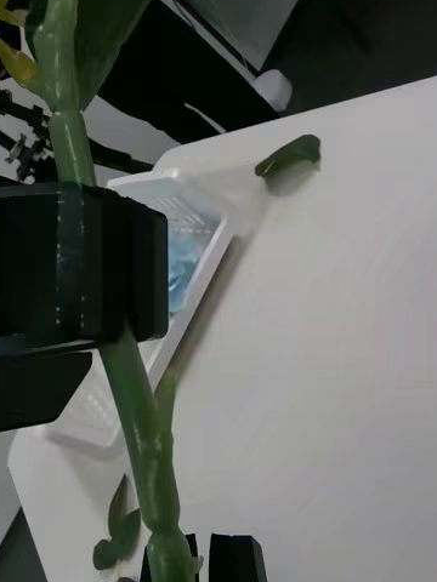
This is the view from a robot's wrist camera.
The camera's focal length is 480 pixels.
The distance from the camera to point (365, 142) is 21.1 inches.
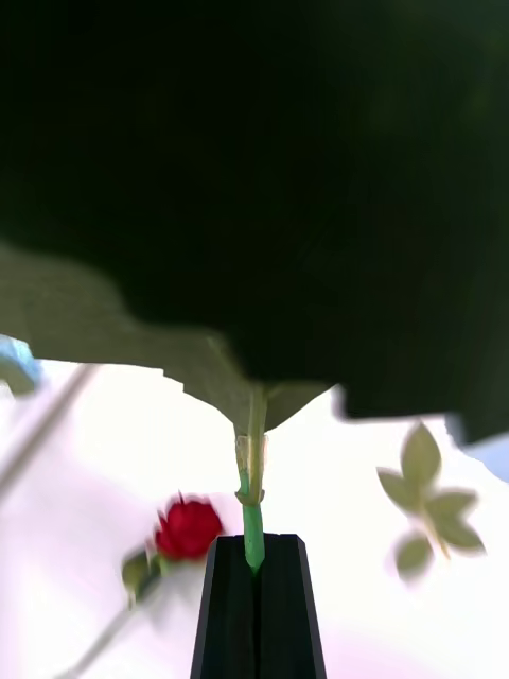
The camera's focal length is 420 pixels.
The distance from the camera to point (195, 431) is 23.9 inches.
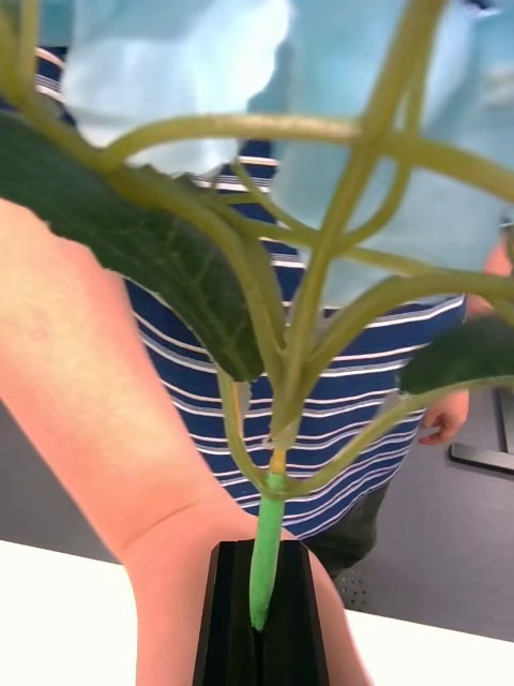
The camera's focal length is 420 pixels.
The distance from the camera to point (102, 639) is 16.2 inches.
